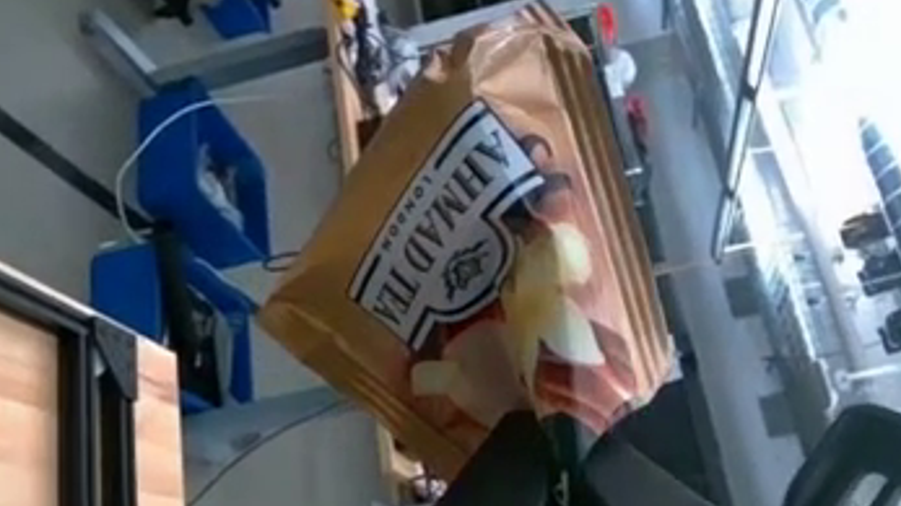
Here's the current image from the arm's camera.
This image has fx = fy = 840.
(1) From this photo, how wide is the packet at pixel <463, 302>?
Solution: Best guess: 0.048 m.
